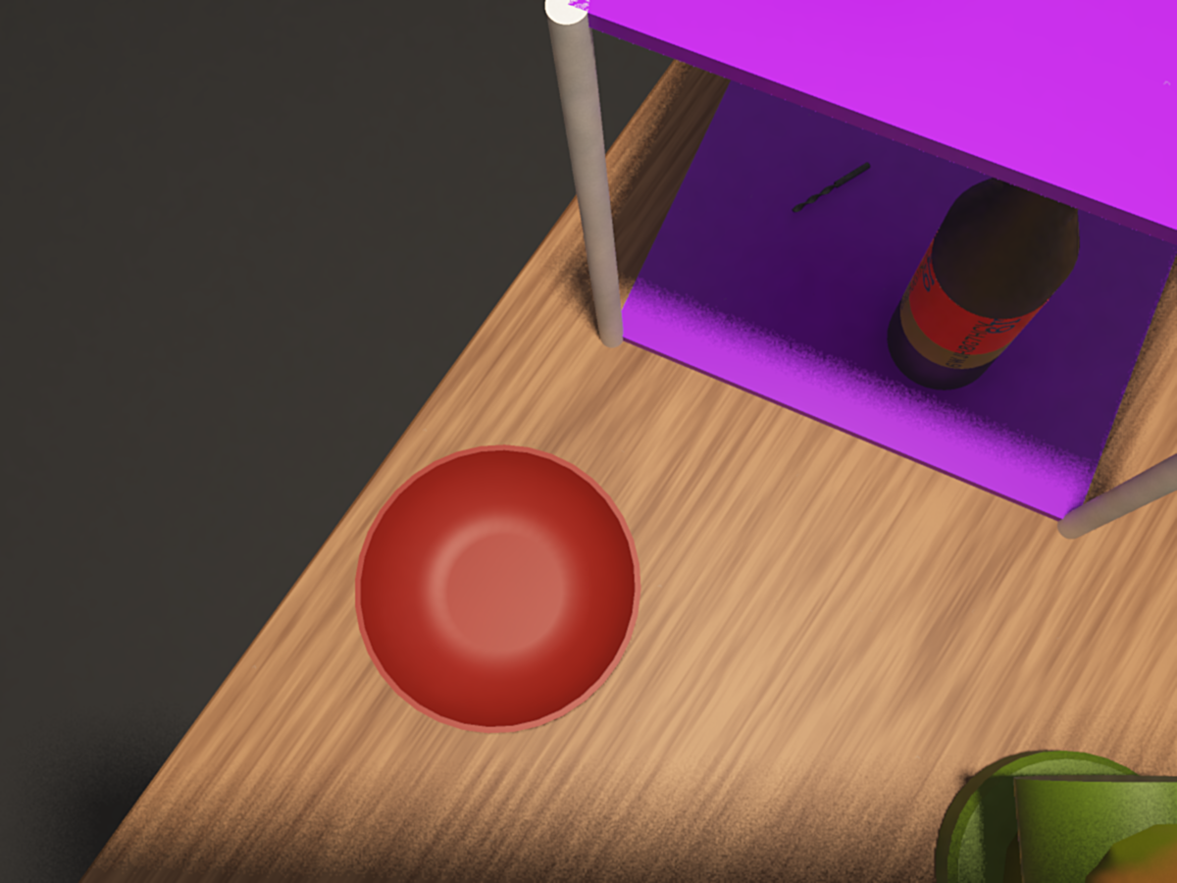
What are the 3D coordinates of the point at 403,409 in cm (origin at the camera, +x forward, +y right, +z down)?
(155.1, -24.3, -4.2)

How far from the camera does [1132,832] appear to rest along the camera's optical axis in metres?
0.457

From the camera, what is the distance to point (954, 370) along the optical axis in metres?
0.618

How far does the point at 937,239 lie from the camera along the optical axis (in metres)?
0.541

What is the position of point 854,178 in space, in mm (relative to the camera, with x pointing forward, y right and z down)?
(687, 155, -154)

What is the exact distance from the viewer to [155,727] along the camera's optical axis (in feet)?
4.827

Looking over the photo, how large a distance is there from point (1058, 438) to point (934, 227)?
13.9 cm

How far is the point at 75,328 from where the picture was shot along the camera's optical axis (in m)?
1.610

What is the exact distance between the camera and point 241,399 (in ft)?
5.148

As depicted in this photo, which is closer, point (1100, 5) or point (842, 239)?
point (1100, 5)

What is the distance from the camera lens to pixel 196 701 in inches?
58.10

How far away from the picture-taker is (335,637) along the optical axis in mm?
650

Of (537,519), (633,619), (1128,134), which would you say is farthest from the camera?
(537,519)

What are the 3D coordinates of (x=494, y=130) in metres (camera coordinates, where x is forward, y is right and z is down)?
(1.641, -0.130, -0.432)

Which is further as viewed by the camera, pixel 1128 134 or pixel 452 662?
pixel 452 662

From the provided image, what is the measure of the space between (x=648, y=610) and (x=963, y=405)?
207 millimetres

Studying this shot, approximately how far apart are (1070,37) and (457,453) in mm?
374

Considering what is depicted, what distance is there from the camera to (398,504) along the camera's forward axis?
0.634m

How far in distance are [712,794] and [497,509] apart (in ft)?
0.625

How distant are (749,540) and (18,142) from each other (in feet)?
4.782

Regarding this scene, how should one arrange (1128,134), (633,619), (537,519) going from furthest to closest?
1. (537,519)
2. (633,619)
3. (1128,134)

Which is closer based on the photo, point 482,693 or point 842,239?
point 482,693

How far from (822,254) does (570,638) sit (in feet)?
0.856
